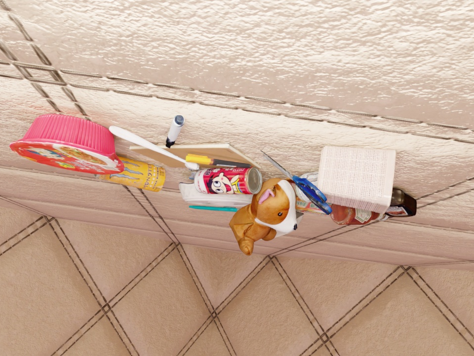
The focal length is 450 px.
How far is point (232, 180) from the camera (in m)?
0.876
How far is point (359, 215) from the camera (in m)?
1.015
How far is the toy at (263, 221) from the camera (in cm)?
94.3
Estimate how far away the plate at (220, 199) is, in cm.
106.4
